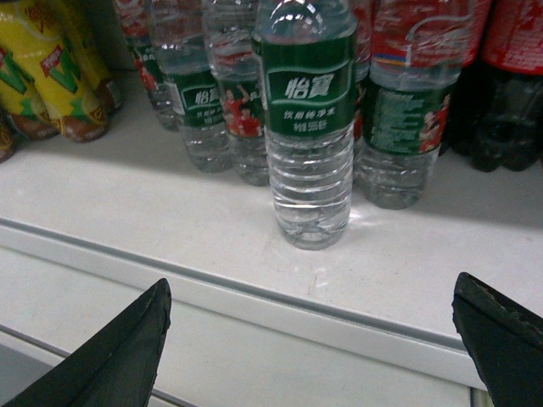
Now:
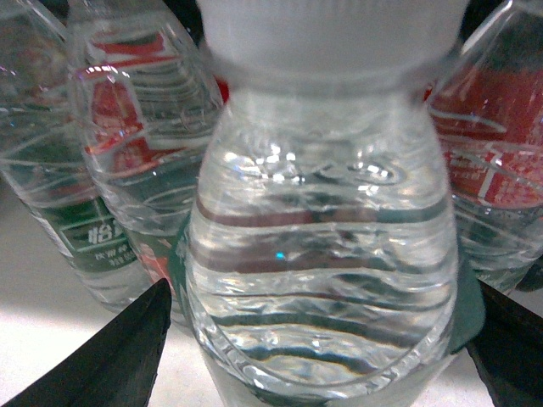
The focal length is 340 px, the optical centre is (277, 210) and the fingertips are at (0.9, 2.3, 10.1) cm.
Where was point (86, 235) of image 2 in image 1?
[195, 97]
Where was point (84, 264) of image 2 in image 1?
[190, 120]
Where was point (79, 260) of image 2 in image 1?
[187, 117]
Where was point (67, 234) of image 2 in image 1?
[185, 95]
